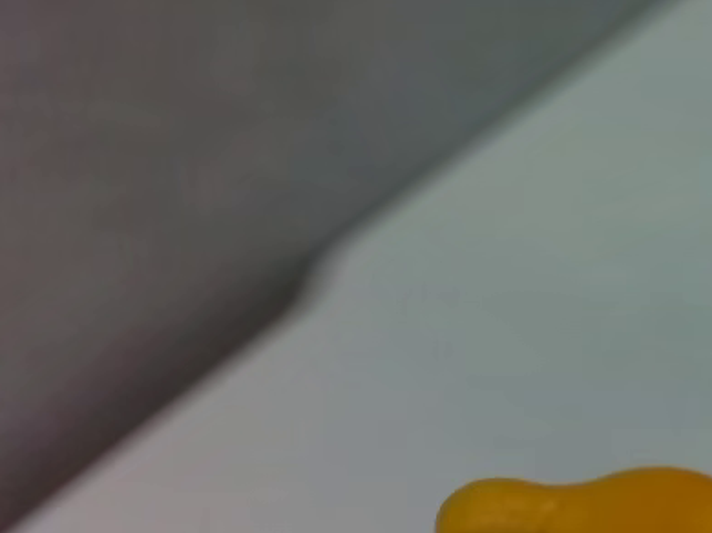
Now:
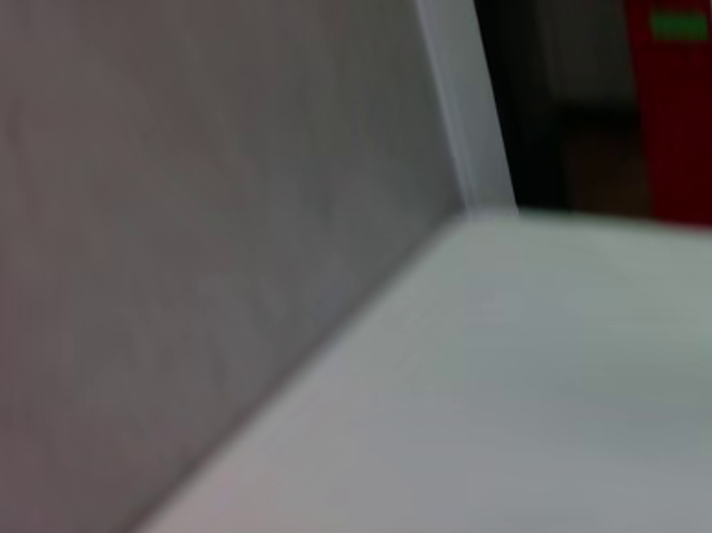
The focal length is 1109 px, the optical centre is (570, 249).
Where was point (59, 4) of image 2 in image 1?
out of view
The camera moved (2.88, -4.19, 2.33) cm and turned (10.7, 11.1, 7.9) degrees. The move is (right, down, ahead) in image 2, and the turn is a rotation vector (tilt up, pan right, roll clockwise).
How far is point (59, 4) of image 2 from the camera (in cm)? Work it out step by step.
In image 1: out of view, so can't triangulate
Estimated depth ≈ 59.8 cm
